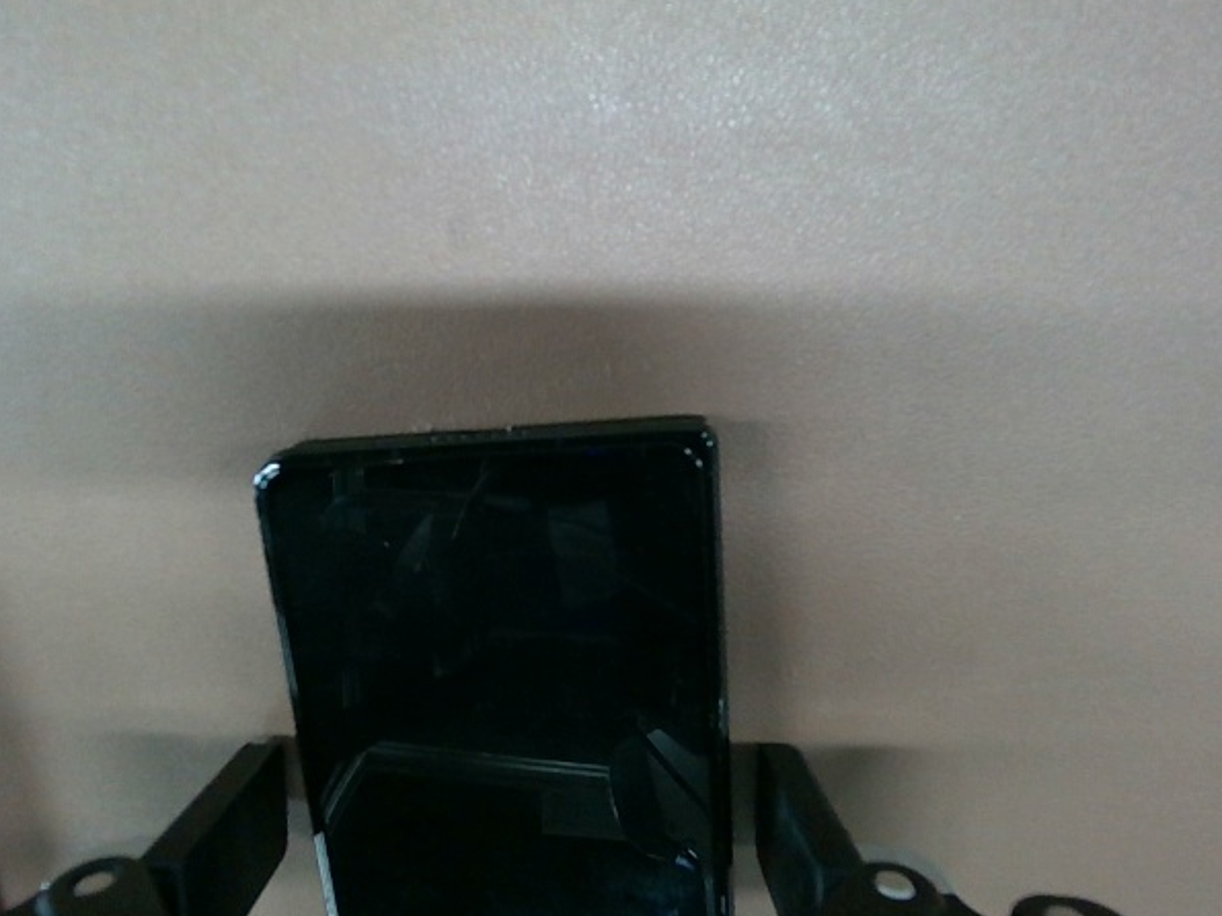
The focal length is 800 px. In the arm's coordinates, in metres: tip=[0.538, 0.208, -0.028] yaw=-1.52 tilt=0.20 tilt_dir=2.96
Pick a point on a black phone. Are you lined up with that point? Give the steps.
Black phone: at (498, 598)
Going straight down, the gripper lands at: (521, 766)
Gap right in the picture ≈ 0.002 m
Gap up in the picture ≈ 0.053 m
Picture right, in the arm's axes = (cos(yaw), sin(yaw)) = (cos(-1.52), sin(-1.52)) = (0.051, -0.999)
Picture up, in the arm's axes = (-sin(yaw), cos(yaw)) = (0.999, 0.051)
Move = gap right × picture right + gap up × picture up = 0.002 × (0.051, -0.999) + 0.053 × (0.999, 0.051) = (0.053, 0.001) m
Target = tip + move = (0.538, 0.208) + (0.053, 0.001) = (0.591, 0.209) m
Distance to move = √(0.053² + 0.001²) = 0.053 m
Lined up (within 0.02 m)? 0.053 ≥ 0.02, so no
